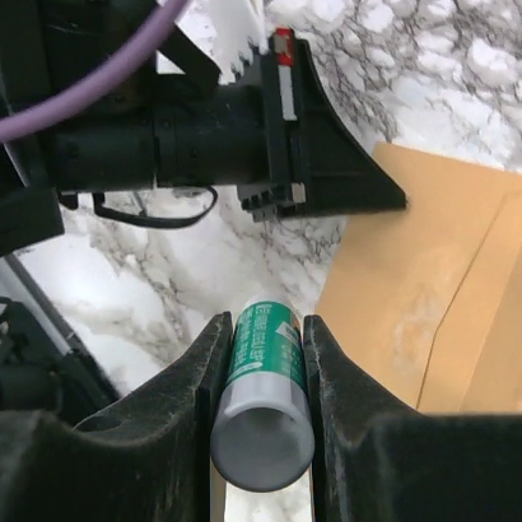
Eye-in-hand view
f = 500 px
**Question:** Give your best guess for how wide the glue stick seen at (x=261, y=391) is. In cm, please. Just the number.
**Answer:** 1.8

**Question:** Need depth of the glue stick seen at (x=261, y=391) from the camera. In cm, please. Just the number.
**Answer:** 9.7

